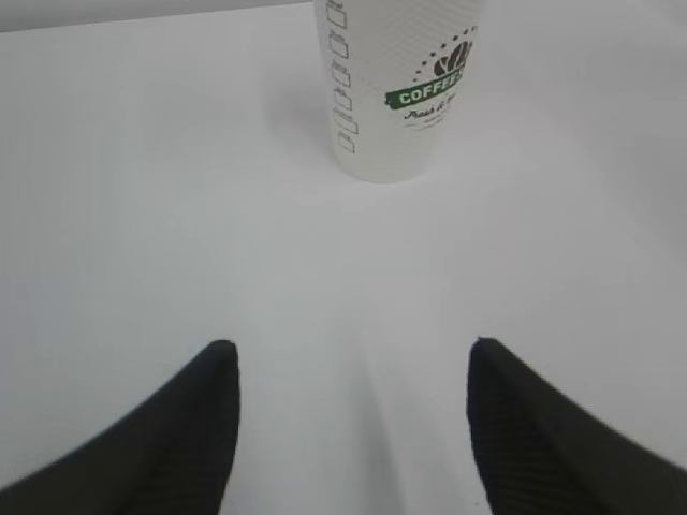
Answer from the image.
Between the point at column 33, row 440 and the point at column 44, row 269, which is nearer the lens? Use a full sentence.
Weighing the point at column 44, row 269 against the point at column 33, row 440 for camera distance, the nearer is the point at column 33, row 440.

Depth order question: does the point at column 170, row 334 come after the point at column 567, row 482 going away from the camera? Answer yes or no.
Yes

Compute the depth of the point at column 612, row 186 in camera coordinates. Give it in mm. No need to be exact. Use a full sentence.
The distance between the lens and the point at column 612, row 186 is 280 mm.

Estimate the distance between the camera and the point at column 378, row 128. Give it in mm. No need to be exact. Use a full sentence.
In camera coordinates, the point at column 378, row 128 has a depth of 252 mm.

How far does the point at column 14, row 317 lie from the point of view of this shot? Give it in mm. No need to be exact. Use a full sentence.
Seen from the camera, the point at column 14, row 317 lies at a depth of 220 mm.

What's the as-the-crow-flies distance from the point at column 378, row 128 to the point at column 14, row 317? Give it in mm. No need to be exact. Use a full sentence.
In the real scene, the point at column 378, row 128 and the point at column 14, row 317 are separated by 178 mm, point to point.

Please give distance of the point at column 44, row 269 from the point at column 170, row 334. Give it in mm. No need to be exact. Use a full sentence.
Measured in 3D, the distance from the point at column 44, row 269 to the point at column 170, row 334 is 71 mm.

